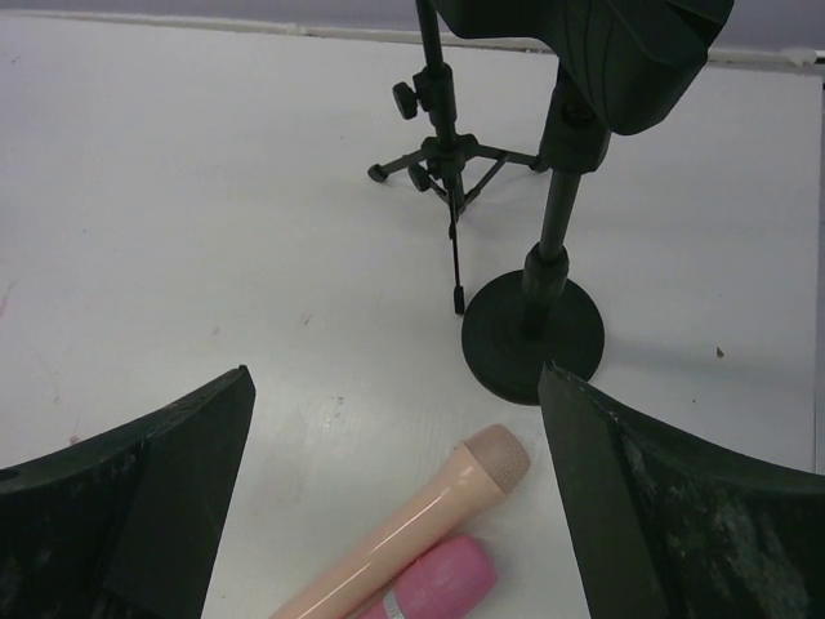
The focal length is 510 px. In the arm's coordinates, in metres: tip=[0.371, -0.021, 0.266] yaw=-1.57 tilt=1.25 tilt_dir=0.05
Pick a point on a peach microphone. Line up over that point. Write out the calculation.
Peach microphone: pixel (487, 463)
Spot straight below the gripper: (453, 455)
Gap right in the image ≈ 0.023 m
Gap up in the image ≈ -0.006 m
Image right, in the arm's axes = (cos(yaw), sin(yaw)) = (cos(-1.57), sin(-1.57)) = (0.001, -1.000)
Image up, in the arm's axes = (-sin(yaw), cos(yaw)) = (1.000, 0.001)
Move = gap right × image right + gap up × image up = 0.023 × (0.001, -1.000) + (-0.006) × (1.000, 0.001) = (-0.006, -0.023) m
Goal = tip + move = (0.371, -0.021) + (-0.006, -0.023) = (0.365, -0.044) m
Length of the move = √((-0.006)² + (-0.023)²) = 0.024 m
Lined up before the move (within 0.02 m)? 0.024 ≥ 0.02, so no
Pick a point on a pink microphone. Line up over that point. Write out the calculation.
Pink microphone: pixel (454, 577)
Spot straight below the gripper: (453, 455)
Gap right in the image ≈ -0.001 m
Gap up in the image ≈ -0.075 m
Image right, in the arm's axes = (cos(yaw), sin(yaw)) = (cos(-1.57), sin(-1.57)) = (0.001, -1.000)
Image up, in the arm's axes = (-sin(yaw), cos(yaw)) = (1.000, 0.001)
Move = gap right × image right + gap up × image up = -0.001 × (0.001, -1.000) + (-0.075) × (1.000, 0.001) = (-0.075, 0.001) m
Goal = tip + move = (0.371, -0.021) + (-0.075, 0.001) = (0.296, -0.020) m
Length of the move = √((-0.075)² + 0.001²) = 0.075 m
Lined up before the move (within 0.02 m)? 0.075 ≥ 0.02, so no
